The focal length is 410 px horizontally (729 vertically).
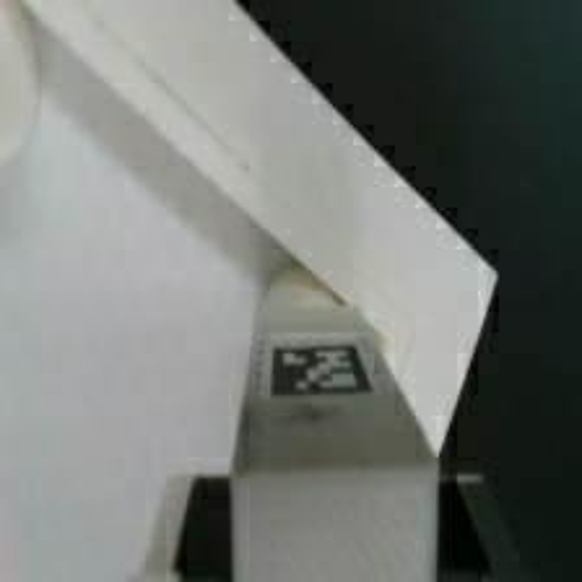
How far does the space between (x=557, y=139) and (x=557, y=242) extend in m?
0.023

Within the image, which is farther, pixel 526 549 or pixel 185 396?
pixel 526 549

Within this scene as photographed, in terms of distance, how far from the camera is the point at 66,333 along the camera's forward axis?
0.144 meters

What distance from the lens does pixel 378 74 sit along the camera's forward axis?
146 mm

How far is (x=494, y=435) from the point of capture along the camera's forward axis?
0.172 meters

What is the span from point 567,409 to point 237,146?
15.3 centimetres

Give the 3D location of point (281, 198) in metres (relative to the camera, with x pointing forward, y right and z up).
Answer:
(0.119, -0.004, 0.014)

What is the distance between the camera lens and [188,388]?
15.1cm

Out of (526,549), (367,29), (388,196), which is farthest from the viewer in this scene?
(526,549)

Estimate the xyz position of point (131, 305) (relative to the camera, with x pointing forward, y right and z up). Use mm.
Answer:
(145, -58, -4)

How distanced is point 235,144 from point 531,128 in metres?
0.114

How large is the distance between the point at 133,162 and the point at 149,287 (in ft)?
0.081

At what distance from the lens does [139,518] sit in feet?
0.513

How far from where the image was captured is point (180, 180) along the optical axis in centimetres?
14.0

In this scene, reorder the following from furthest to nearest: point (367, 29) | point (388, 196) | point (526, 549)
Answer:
1. point (526, 549)
2. point (367, 29)
3. point (388, 196)

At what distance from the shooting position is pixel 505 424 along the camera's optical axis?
17.2 cm

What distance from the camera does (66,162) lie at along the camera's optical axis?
0.445ft

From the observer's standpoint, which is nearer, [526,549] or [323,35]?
[323,35]

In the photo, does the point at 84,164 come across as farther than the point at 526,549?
No

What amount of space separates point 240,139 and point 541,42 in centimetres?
11.5

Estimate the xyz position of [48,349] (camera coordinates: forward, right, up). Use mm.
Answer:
(144, -86, -12)

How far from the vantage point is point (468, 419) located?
0.556 ft
